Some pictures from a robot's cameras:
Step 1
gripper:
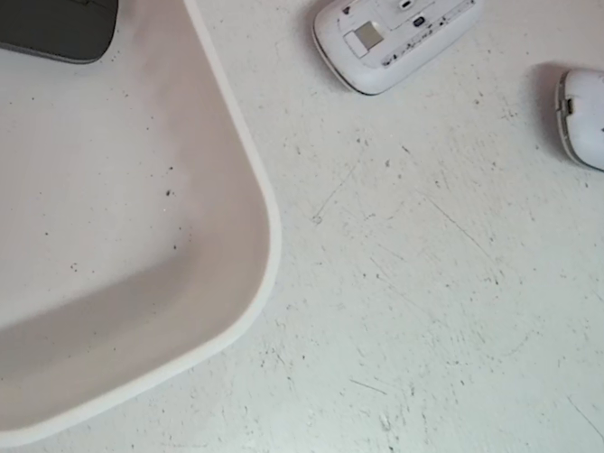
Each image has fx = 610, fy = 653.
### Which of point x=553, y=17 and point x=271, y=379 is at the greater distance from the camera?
Point x=553, y=17

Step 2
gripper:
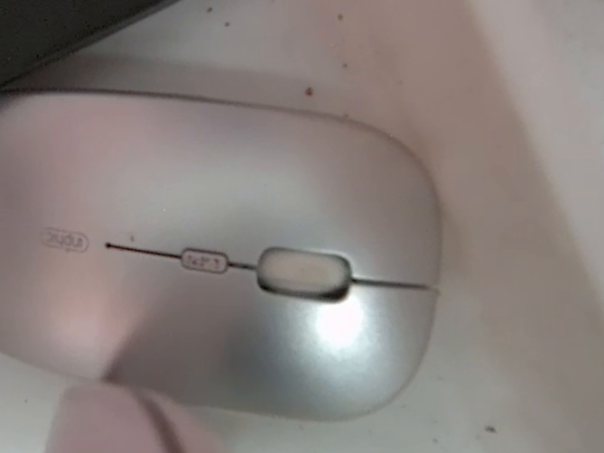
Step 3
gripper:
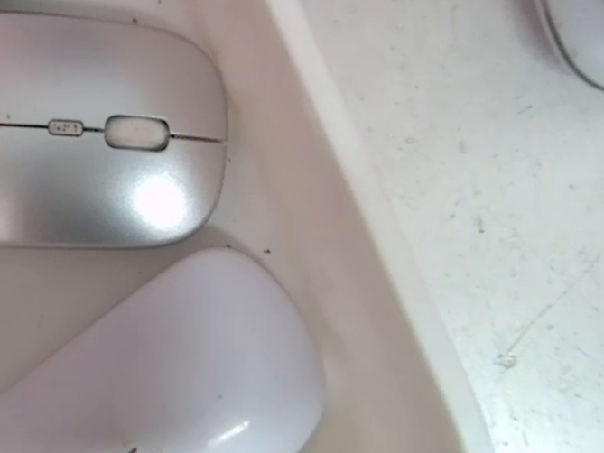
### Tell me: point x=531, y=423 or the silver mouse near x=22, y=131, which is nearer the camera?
The silver mouse near x=22, y=131

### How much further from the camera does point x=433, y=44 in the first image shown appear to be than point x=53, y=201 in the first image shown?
3.5 inches

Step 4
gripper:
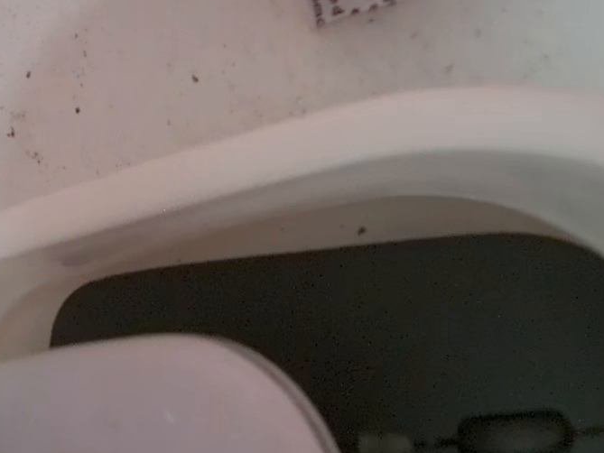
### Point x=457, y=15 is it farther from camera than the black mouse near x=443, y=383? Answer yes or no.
Yes

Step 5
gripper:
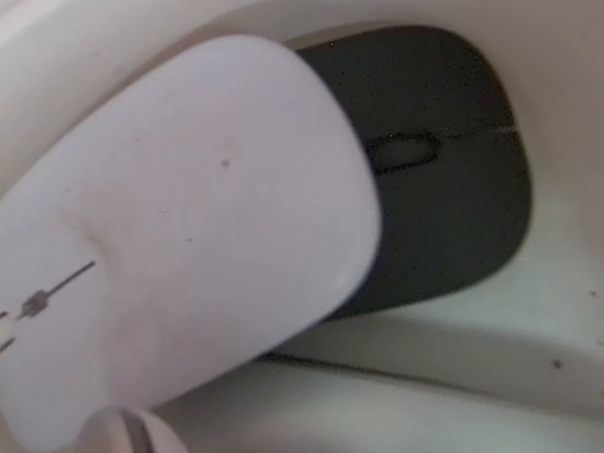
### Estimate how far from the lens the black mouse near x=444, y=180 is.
5.4 inches

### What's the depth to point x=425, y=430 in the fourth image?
4.0 inches

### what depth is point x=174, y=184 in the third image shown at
6.0 inches

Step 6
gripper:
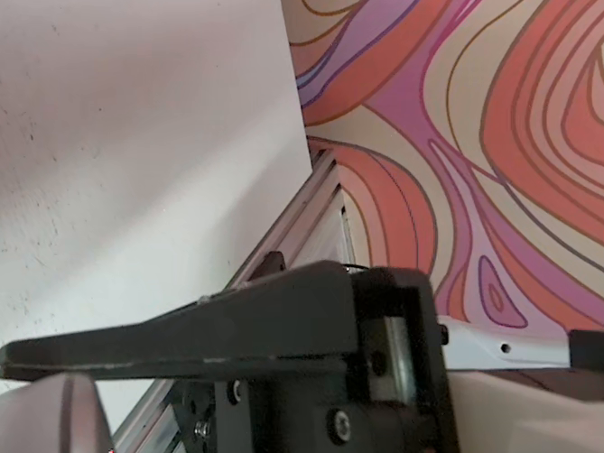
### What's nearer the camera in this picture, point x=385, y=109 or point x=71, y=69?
Point x=71, y=69

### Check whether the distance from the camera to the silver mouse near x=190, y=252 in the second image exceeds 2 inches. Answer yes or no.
Yes

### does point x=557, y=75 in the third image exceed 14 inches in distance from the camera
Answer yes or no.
No

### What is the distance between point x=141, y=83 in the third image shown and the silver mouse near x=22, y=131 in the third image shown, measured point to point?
1.3 inches

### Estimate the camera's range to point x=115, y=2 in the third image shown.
6.5 inches

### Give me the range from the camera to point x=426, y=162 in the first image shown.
14.7 inches

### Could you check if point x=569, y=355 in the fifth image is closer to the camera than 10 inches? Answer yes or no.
Yes

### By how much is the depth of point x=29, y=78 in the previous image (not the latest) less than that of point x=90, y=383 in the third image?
1.1 inches

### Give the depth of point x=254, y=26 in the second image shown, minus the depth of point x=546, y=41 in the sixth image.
-19.9 inches

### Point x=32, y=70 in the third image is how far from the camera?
5.4 inches

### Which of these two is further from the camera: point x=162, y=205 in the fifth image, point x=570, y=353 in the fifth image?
Point x=570, y=353 in the fifth image

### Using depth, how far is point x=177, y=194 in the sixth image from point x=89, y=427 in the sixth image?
13.7 inches

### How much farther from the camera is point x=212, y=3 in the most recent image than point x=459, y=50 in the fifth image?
13.6 inches

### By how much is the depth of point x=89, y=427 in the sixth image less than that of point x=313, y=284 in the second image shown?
1.0 inches

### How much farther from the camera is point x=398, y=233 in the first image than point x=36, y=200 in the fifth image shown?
8.9 inches

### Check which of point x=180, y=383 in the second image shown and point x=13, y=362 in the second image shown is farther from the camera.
Point x=13, y=362 in the second image shown

